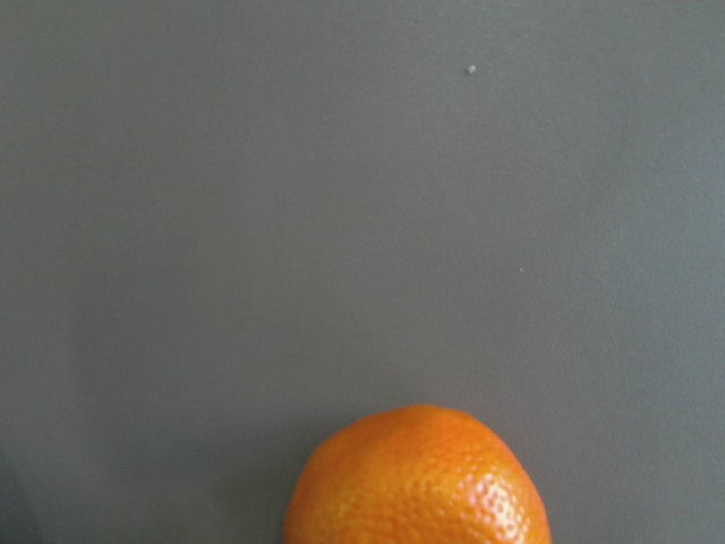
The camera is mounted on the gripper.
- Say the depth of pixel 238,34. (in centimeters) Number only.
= 18.9
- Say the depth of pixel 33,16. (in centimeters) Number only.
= 19.3
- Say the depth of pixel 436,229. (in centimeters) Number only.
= 18.1
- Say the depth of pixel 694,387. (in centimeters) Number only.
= 17.4
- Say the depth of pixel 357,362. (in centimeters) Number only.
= 17.9
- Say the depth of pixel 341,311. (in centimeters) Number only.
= 18.0
